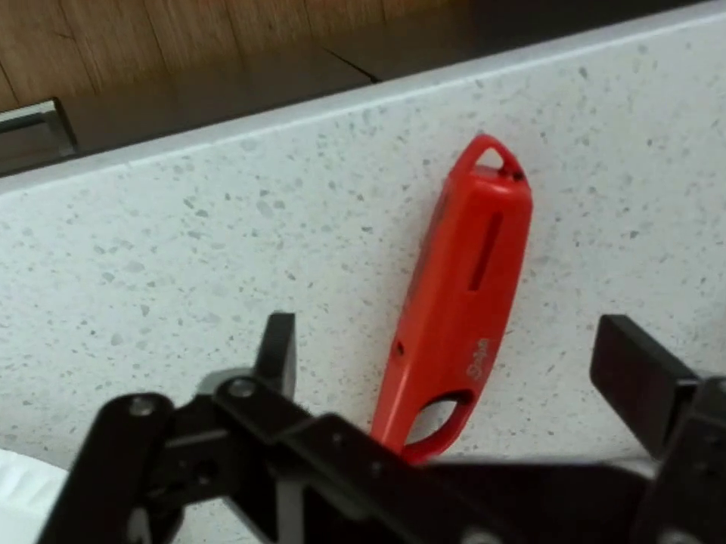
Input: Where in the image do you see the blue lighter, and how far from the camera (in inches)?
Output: I don't see any blue lighter in this image.
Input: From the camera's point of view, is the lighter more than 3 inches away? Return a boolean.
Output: True
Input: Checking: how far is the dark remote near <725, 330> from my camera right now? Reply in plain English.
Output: This image doesn't seem to have a dark remote in it.
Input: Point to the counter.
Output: <153, 250>
